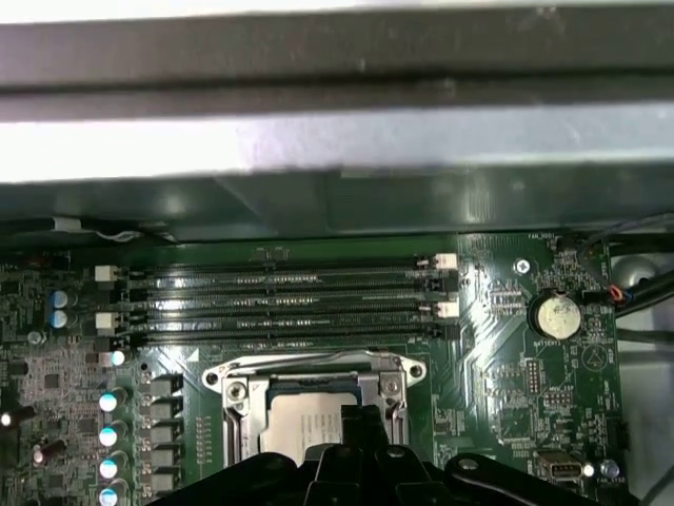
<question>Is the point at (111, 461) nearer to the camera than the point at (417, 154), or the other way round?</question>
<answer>the point at (417, 154)</answer>
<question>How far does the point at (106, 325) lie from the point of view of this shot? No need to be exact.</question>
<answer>18cm</answer>
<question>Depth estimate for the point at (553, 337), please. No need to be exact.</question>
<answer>19cm</answer>
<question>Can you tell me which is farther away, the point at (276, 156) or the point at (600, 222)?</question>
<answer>the point at (600, 222)</answer>
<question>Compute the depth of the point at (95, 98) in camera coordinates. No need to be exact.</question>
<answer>5cm</answer>
